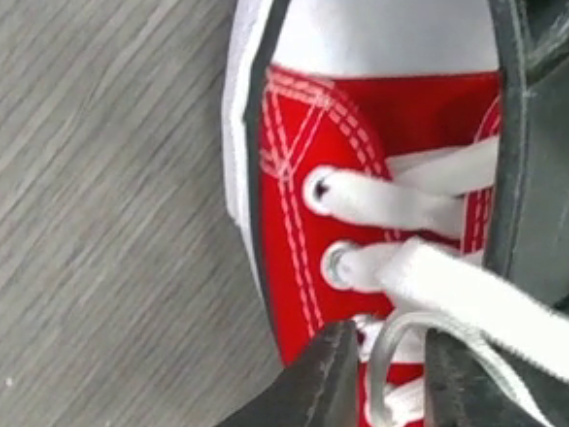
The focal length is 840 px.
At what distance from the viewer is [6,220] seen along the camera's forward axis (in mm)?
214

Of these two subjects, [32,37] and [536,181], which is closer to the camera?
[536,181]

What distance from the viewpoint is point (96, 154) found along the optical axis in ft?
0.709

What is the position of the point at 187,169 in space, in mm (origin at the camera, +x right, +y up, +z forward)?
(-24, 11, 220)

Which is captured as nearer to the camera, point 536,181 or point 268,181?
point 536,181

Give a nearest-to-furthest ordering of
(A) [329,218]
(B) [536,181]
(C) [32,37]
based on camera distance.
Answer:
(B) [536,181] < (A) [329,218] < (C) [32,37]

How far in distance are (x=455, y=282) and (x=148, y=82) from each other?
0.114 m

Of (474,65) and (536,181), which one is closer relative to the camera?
(536,181)

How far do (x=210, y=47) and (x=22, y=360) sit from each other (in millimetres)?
91

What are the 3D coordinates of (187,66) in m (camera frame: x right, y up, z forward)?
(-0.023, 0.037, 0.218)

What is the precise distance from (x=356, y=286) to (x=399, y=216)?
0.058 ft

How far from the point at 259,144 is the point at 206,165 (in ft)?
0.120

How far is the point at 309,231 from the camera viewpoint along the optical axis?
181mm

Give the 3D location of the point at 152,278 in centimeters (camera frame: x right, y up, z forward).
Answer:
(-3.3, -1.7, 22.0)

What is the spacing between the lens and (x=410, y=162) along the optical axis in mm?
186

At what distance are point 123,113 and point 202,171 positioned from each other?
0.024 m

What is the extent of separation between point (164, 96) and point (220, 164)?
2.2 centimetres

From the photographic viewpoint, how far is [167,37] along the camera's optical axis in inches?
8.55

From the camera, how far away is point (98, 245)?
0.218m

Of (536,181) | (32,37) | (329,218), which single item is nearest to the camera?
(536,181)

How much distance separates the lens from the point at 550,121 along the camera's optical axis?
12.3cm

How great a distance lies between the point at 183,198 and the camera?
22.0cm

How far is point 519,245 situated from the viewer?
0.131 m
